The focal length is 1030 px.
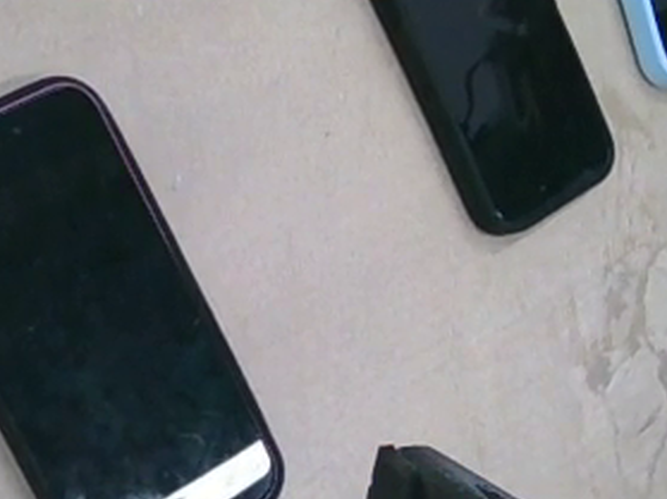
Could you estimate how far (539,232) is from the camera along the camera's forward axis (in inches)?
16.58

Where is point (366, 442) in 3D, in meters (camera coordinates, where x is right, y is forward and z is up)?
(0.010, 0.363, -0.067)

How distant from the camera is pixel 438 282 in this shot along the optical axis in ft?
1.28

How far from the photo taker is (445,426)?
382 mm

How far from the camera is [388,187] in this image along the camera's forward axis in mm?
383

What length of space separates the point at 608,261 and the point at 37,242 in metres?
0.24

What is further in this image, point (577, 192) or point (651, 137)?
point (651, 137)

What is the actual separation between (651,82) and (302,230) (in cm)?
18.7

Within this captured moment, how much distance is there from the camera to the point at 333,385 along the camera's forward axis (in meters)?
0.36

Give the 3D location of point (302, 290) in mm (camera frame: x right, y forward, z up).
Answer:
(-12, 356, -14)

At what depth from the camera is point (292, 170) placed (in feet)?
1.18

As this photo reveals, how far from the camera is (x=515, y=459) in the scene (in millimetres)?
399

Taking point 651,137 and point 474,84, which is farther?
point 651,137

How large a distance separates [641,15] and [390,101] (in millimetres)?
129

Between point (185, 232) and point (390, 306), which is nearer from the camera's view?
point (185, 232)

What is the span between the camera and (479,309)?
0.40 m

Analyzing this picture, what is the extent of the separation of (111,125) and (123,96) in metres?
0.02

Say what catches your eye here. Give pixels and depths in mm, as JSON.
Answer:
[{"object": "dark-cased phone", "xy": [82, 333], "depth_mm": 300}]
